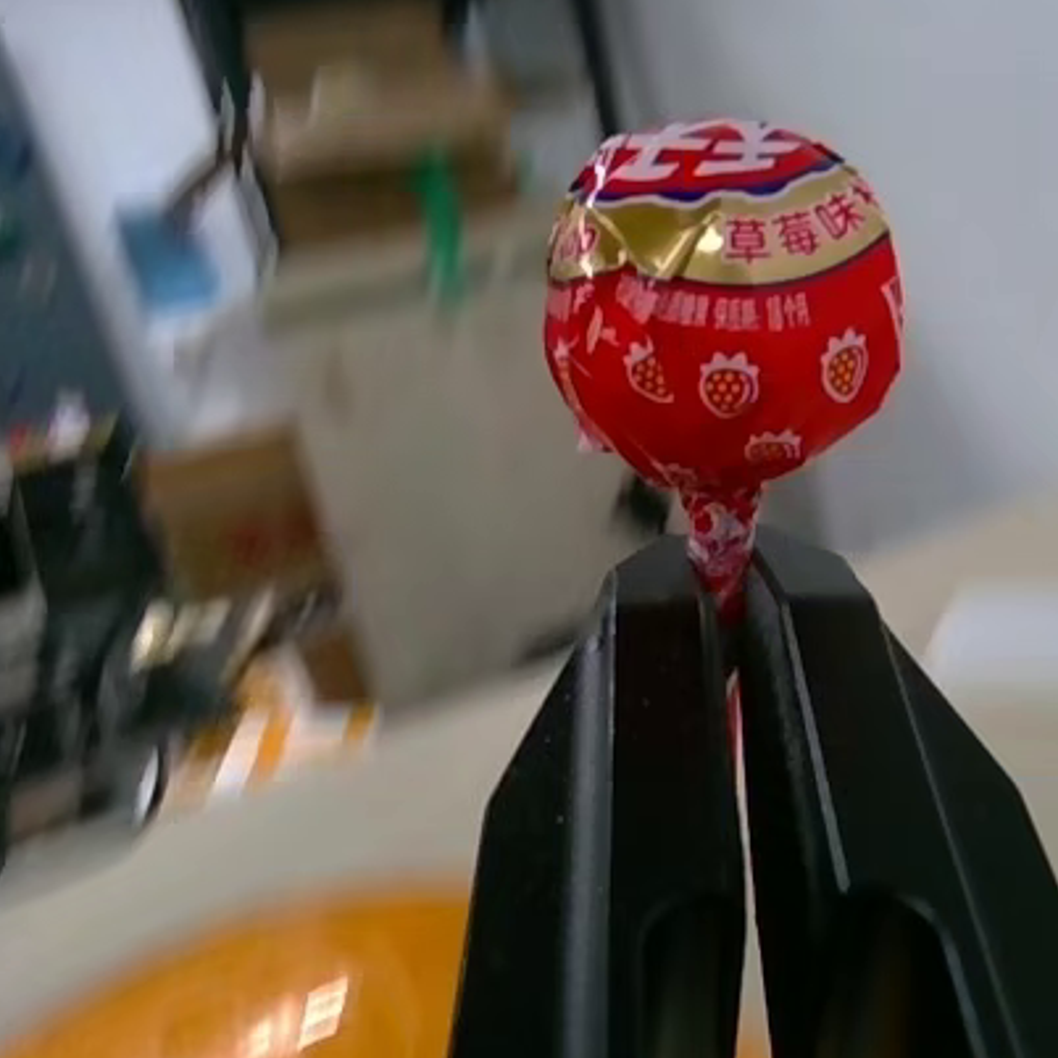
Prompt: How much jaw opening does the red lollipop @ (725, 343) require? Reply in plain English.
Response: Roughly 1.2 inches.

Prompt: What is the depth value of the red lollipop @ (725, 343)? Reply in plain English.
Response: Around 3.0 inches.

